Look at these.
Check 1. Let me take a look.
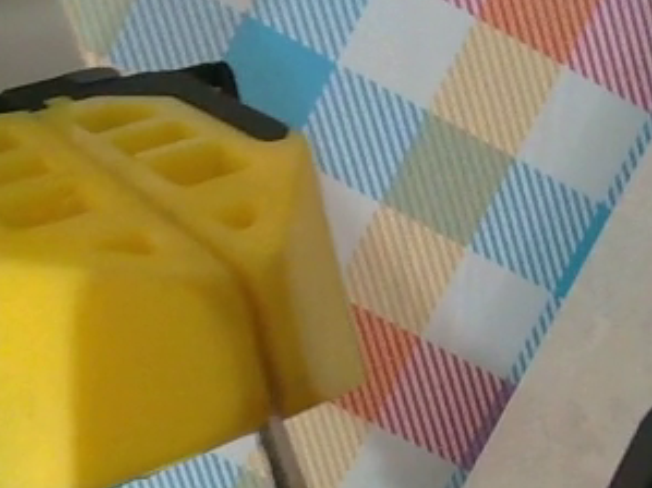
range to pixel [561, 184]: 782 millimeters
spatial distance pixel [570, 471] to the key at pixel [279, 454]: 533 millimeters
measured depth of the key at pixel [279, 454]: 81 millimeters
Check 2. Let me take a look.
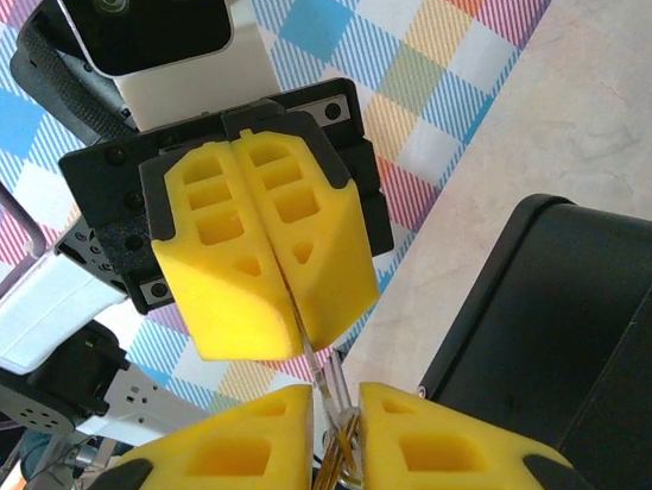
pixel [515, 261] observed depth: 217 millimeters
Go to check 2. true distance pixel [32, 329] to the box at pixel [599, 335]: 363 millimeters
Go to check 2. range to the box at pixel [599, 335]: 162 millimeters
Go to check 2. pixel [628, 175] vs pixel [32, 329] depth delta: 61 millimeters
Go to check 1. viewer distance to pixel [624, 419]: 545 millimeters
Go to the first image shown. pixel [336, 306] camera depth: 95 millimeters
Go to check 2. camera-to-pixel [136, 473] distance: 62 millimeters
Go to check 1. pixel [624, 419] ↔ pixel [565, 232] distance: 266 millimeters
